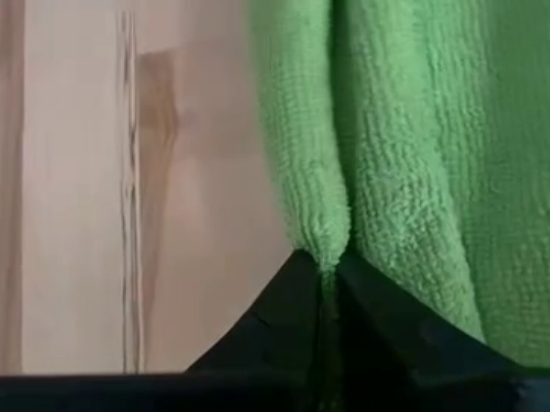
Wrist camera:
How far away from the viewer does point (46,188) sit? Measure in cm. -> 14.8 centimetres.
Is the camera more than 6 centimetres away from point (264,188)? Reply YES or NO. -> YES.
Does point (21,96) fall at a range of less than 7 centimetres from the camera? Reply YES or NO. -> NO.
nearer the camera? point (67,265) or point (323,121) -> Point (323,121).
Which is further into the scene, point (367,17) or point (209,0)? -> Point (209,0).
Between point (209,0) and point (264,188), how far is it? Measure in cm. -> 5.3 centimetres.
